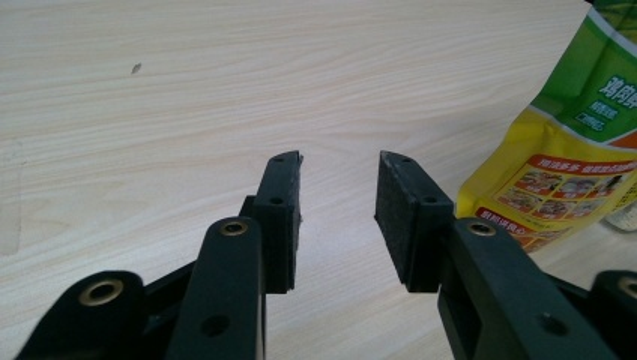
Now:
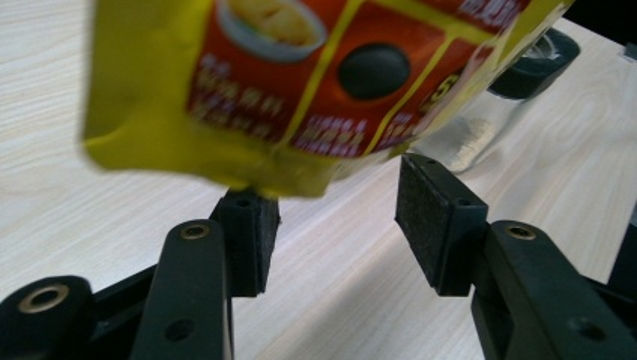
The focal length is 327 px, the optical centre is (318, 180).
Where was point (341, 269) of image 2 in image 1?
hidden
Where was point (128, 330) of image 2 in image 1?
on the gripper
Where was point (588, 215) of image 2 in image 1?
out of view
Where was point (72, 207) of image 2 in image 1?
[312, 181]
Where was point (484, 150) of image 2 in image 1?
out of view
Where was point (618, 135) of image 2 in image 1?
out of view
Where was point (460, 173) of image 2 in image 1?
[624, 232]
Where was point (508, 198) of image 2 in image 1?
out of view
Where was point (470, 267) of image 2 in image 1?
on the gripper
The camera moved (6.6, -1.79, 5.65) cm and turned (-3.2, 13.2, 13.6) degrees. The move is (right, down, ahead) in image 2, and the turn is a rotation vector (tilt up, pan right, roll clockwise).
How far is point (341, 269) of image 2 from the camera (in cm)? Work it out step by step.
Same point in image 1: hidden, so can't triangulate
Estimated depth ~ 16.6 cm
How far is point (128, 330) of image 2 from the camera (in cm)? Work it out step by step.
Same point in image 1: it moves with the camera, so can't triangulate
Estimated depth ~ 6.4 cm
